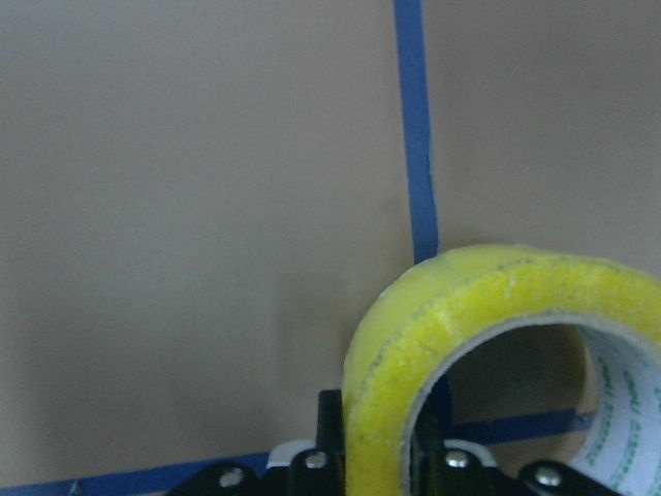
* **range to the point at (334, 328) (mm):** 191
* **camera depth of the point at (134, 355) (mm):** 187
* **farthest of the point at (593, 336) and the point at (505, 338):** point at (505, 338)
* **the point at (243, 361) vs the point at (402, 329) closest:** point at (402, 329)
